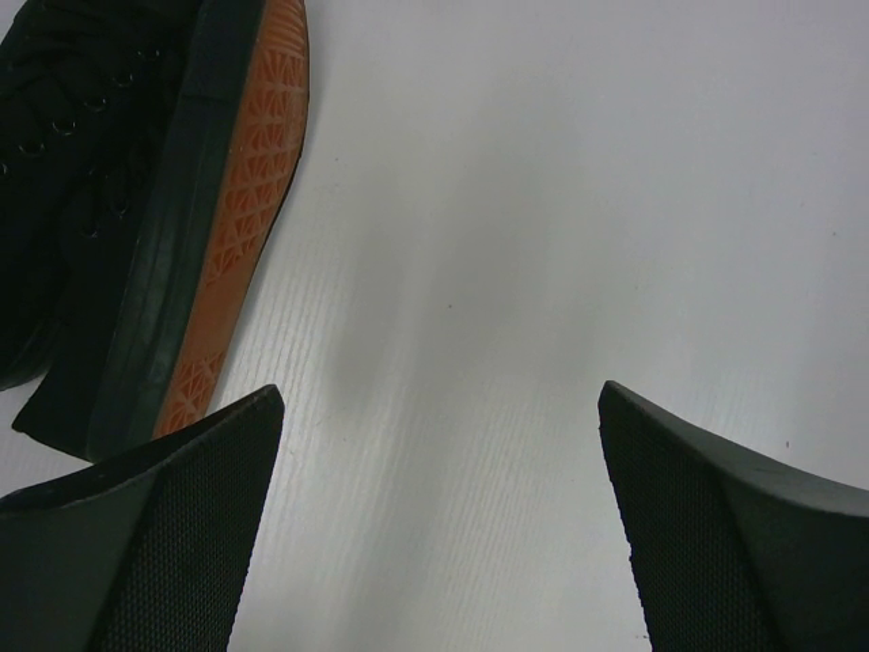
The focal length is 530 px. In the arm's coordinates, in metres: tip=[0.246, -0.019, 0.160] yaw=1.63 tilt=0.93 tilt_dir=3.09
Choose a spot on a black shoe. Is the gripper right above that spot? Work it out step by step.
Black shoe: at (158, 295)
Going straight down, the gripper lands at: (400, 372)
Error right in the image ≈ -0.101 m
Error up in the image ≈ 0.034 m
Image right, in the arm's axes = (cos(yaw), sin(yaw)) = (cos(1.63), sin(1.63)) = (-0.059, 0.998)
Image up, in the arm's axes = (-sin(yaw), cos(yaw)) = (-0.998, -0.059)
Move = error right × image right + error up × image up = -0.101 × (-0.059, 0.998) + 0.034 × (-0.998, -0.059) = (-0.028, -0.103) m
Goal = tip + move = (0.246, -0.019) + (-0.028, -0.103) = (0.218, -0.122) m
Distance to move = √((-0.028)² + (-0.103)²) = 0.107 m
Lined up (within 0.02 m)? 0.107 ≥ 0.02, so no
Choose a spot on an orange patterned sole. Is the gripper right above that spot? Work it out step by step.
Orange patterned sole: at (273, 112)
Going straight down, the gripper lands at: (400, 372)
Error right in the image ≈ -0.059 m
Error up in the image ≈ 0.116 m
Image right, in the arm's axes = (cos(yaw), sin(yaw)) = (cos(1.63), sin(1.63)) = (-0.059, 0.998)
Image up, in the arm's axes = (-sin(yaw), cos(yaw)) = (-0.998, -0.059)
Move = error right × image right + error up × image up = -0.059 × (-0.059, 0.998) + 0.116 × (-0.998, -0.059) = (-0.112, -0.066) m
Goal = tip + move = (0.246, -0.019) + (-0.112, -0.066) = (0.134, -0.085) m
Distance to move = √((-0.112)² + (-0.066)²) = 0.130 m
Lined up (within 0.02 m)? 0.130 ≥ 0.02, so no
